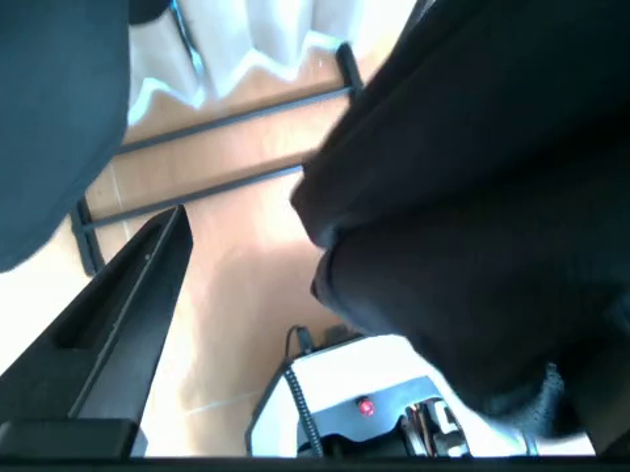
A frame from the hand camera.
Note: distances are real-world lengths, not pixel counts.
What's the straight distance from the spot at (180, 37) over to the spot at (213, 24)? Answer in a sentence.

The real-world distance between the spot at (180, 37) and the spot at (213, 24) is approximately 0.069 m.

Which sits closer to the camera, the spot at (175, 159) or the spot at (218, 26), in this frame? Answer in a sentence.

Depth-wise, of the spot at (175, 159) and the spot at (218, 26), the nearer is the spot at (218, 26).

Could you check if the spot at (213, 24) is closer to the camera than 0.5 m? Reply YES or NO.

NO.

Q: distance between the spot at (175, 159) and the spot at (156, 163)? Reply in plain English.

Straight-line distance, the spot at (175, 159) to the spot at (156, 163): 0.047 m.

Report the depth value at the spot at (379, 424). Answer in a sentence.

From the viewpoint of this photo, the spot at (379, 424) is 0.817 m away.

